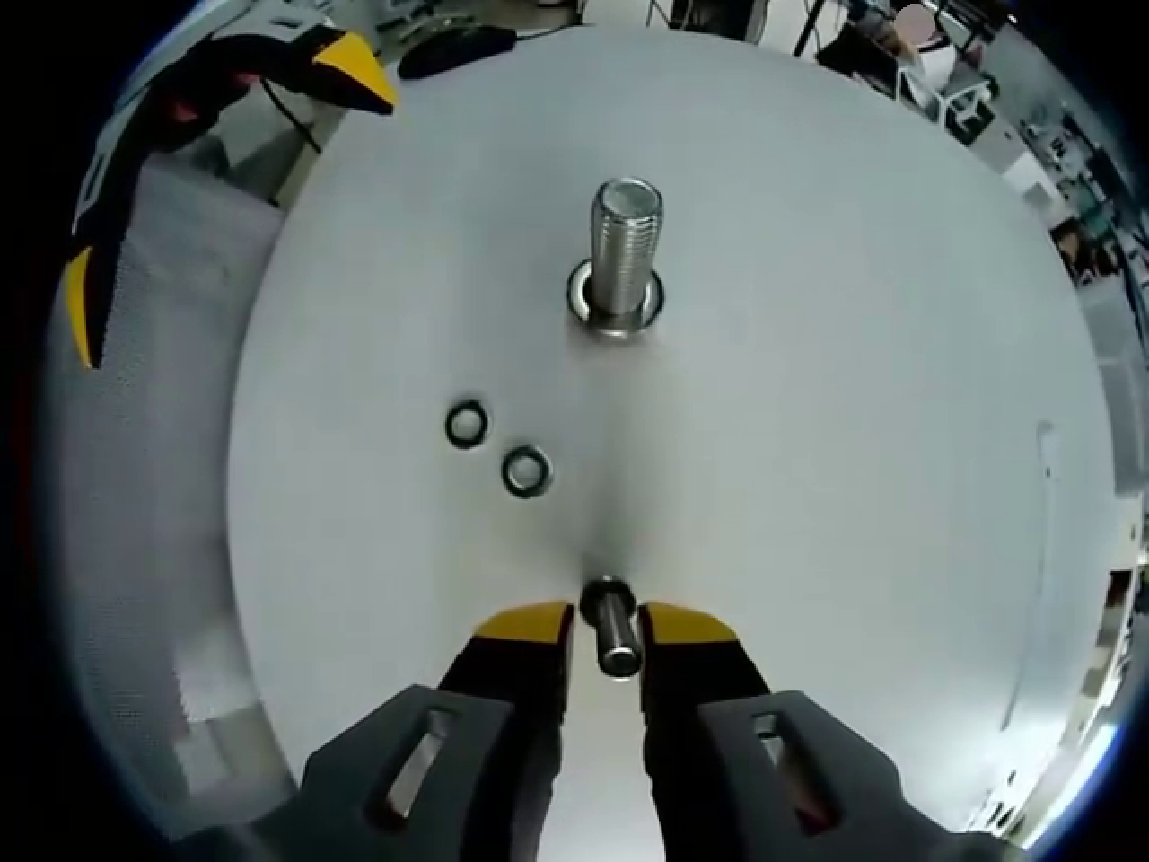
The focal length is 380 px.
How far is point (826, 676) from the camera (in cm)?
12.2
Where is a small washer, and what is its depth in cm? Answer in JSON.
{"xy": [528, 474], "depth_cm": 13.8}
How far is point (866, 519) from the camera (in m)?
0.13
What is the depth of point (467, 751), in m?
0.04
